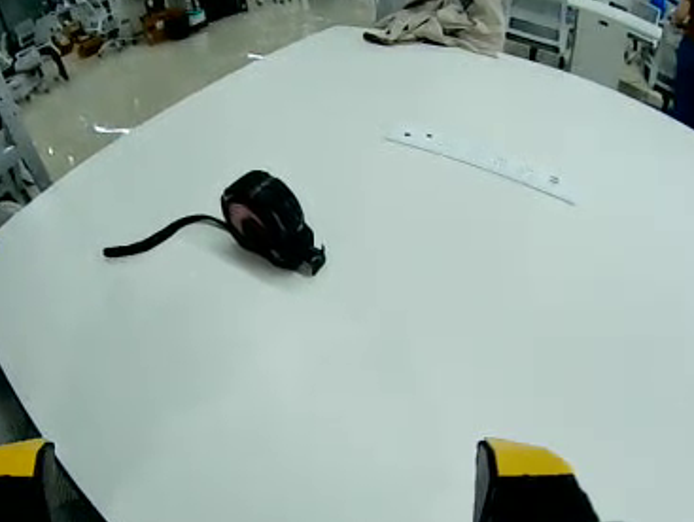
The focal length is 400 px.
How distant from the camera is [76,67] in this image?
373.2 cm

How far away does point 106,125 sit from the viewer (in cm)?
236.8

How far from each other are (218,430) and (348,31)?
110.0 cm

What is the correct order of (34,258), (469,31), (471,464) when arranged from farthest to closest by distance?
(469,31)
(34,258)
(471,464)

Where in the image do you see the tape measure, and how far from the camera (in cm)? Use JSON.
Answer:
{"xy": [265, 218], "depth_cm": 35.8}

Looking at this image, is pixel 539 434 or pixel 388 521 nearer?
pixel 388 521

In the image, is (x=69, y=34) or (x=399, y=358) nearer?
(x=399, y=358)

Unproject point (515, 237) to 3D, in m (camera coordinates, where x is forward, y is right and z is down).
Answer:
(0.434, 0.196, -0.026)

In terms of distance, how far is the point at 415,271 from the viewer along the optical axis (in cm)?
39.9

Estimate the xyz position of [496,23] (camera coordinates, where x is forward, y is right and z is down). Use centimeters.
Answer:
(93.0, 45.2, -65.0)

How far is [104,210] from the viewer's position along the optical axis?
0.48 m

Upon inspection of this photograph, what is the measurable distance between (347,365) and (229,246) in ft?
0.63

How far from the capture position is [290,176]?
20.25 inches

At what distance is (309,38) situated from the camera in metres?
0.99

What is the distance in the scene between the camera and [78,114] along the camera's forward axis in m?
2.63

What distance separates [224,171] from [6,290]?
34.7cm

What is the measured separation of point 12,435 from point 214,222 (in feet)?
1.10

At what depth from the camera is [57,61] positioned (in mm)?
3151
